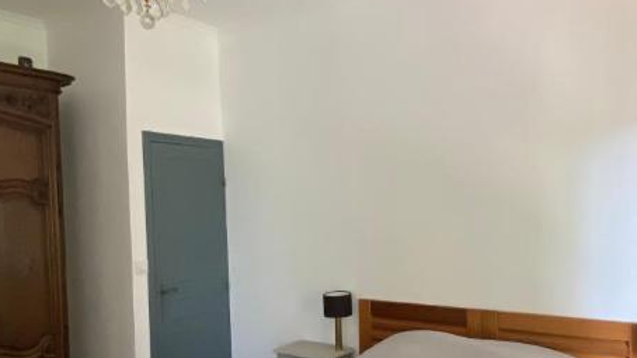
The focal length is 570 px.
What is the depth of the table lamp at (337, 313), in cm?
333.6
